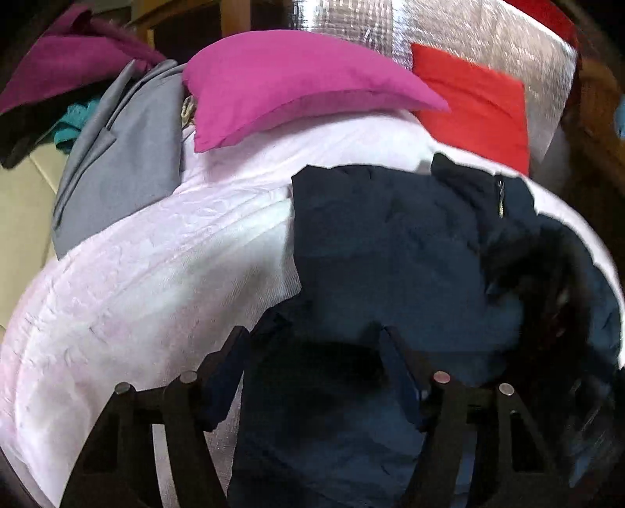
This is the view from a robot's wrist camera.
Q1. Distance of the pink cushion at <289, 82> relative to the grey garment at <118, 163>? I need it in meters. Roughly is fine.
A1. 0.29 m

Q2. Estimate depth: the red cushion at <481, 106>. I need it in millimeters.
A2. 416 mm

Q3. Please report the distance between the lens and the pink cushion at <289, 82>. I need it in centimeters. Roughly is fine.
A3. 22 cm

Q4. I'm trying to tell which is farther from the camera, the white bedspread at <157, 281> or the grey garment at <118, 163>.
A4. the grey garment

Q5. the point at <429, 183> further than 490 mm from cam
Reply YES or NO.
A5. NO

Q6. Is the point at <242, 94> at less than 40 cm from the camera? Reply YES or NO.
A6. YES

